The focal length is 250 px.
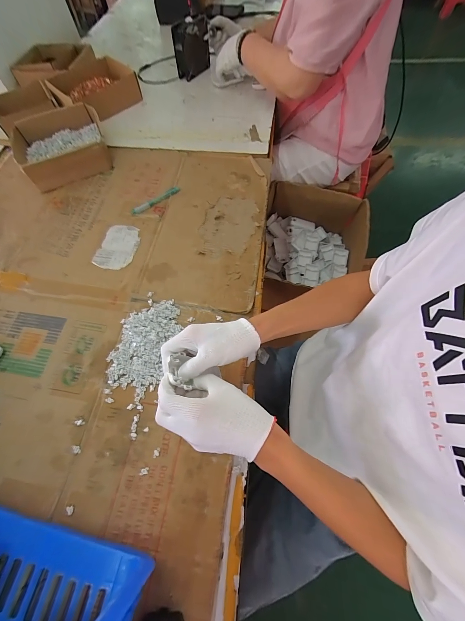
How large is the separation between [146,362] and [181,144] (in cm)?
57.4

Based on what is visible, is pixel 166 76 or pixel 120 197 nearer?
pixel 120 197

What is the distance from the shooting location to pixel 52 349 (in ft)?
1.434

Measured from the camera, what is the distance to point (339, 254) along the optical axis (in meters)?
0.811

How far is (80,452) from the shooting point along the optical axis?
368 millimetres

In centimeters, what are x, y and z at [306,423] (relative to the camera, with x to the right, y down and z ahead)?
(13.3, 20.7, 46.6)

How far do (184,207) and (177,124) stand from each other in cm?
29.0

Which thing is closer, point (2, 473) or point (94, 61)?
point (2, 473)

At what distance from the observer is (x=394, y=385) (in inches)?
11.63

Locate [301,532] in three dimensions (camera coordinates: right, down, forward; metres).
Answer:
(0.112, 0.368, 0.416)

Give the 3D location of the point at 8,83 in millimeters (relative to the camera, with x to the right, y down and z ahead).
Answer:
(-664, -663, 734)

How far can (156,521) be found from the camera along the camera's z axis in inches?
13.24

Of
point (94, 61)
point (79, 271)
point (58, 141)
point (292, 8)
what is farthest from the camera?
point (94, 61)

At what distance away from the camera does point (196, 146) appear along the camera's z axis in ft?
2.169

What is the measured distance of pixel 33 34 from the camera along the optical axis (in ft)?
3.258

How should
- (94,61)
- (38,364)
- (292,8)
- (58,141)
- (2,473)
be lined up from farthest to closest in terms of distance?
(94,61) > (58,141) > (292,8) > (38,364) > (2,473)

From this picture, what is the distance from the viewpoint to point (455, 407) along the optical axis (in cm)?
22.8

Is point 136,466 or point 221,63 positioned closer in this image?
point 136,466

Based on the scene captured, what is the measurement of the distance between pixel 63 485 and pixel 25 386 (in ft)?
0.562

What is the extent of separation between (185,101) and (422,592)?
104.2cm

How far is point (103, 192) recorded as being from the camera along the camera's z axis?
23.62 inches

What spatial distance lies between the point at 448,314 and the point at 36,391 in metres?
0.566

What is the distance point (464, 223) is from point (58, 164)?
29.26 inches
